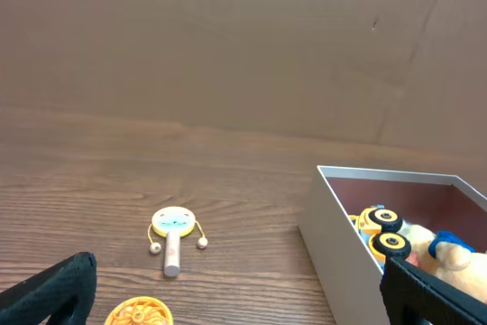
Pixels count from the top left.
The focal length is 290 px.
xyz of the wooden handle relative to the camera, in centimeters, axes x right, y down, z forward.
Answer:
[-7.4, 8.0, 31.3]
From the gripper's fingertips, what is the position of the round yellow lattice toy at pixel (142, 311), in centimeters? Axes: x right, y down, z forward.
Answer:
[-7.6, 8.2, 13.3]
